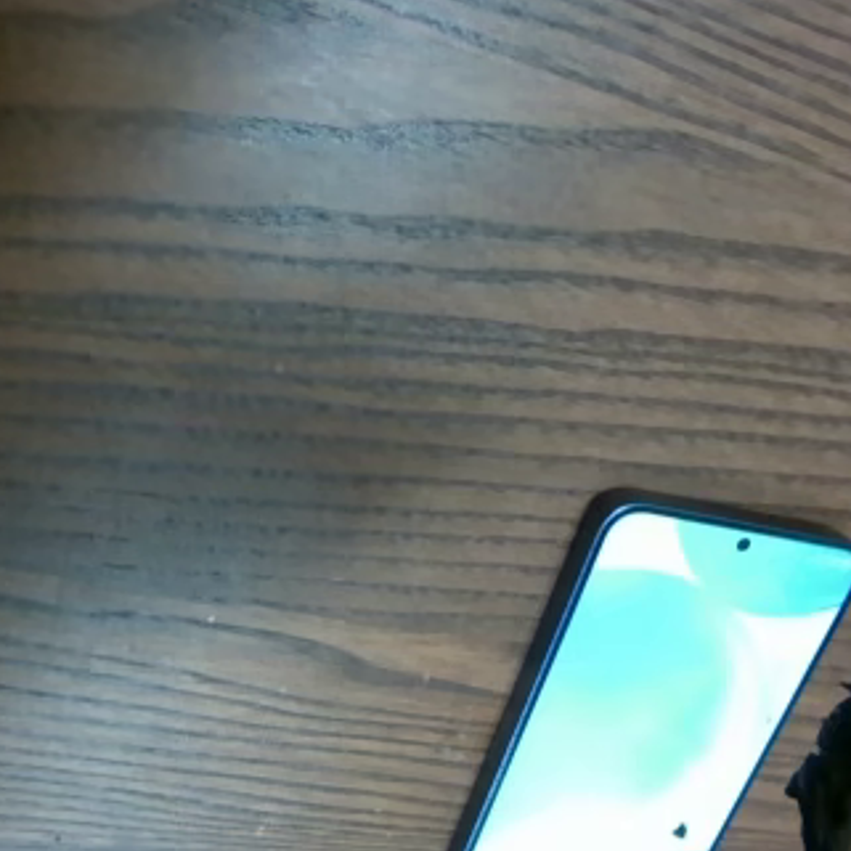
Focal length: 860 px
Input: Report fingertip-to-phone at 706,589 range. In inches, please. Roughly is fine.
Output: 5
